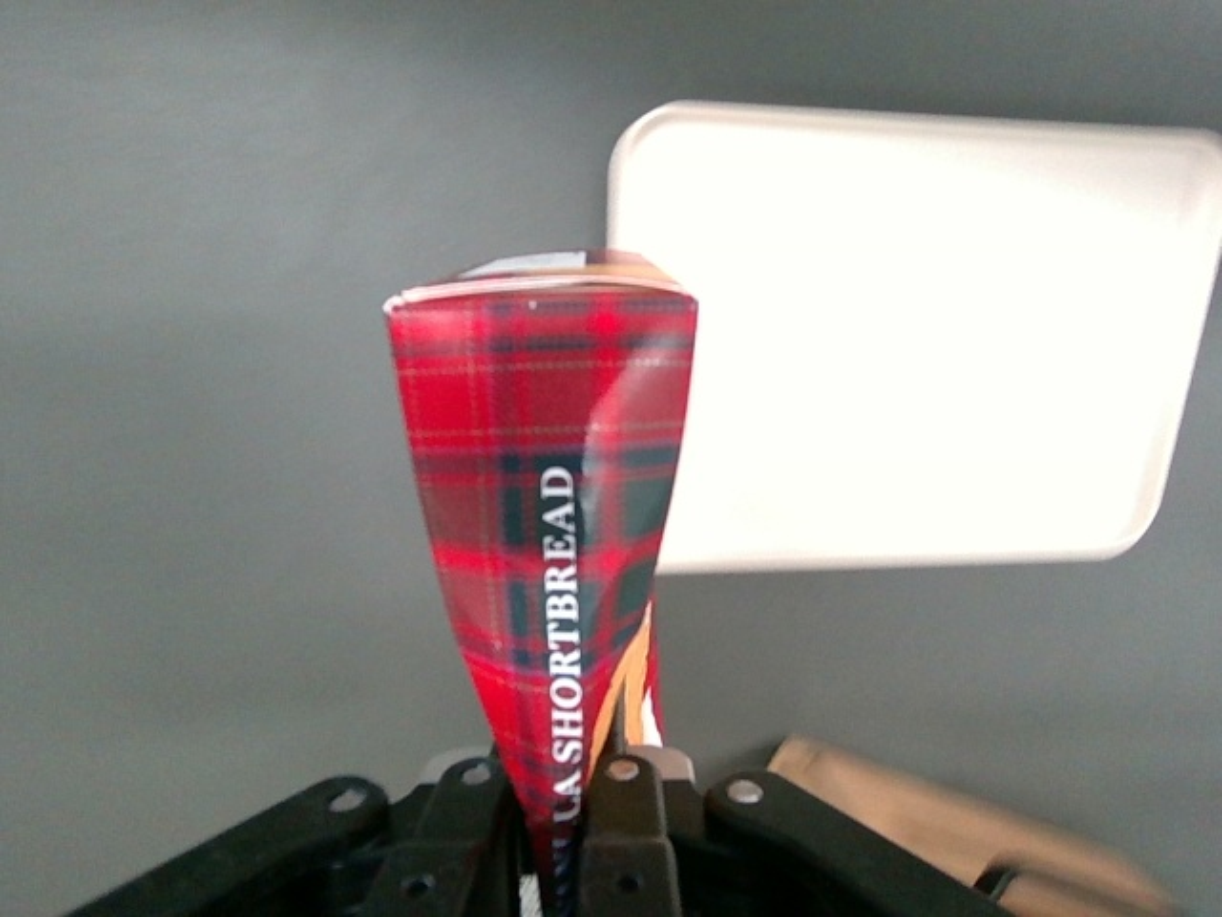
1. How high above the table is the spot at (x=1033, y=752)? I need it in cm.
approx. 0.0 centimeters
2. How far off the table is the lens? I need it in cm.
approx. 41.3 centimeters
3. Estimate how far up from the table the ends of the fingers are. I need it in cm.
approx. 26.9 centimeters
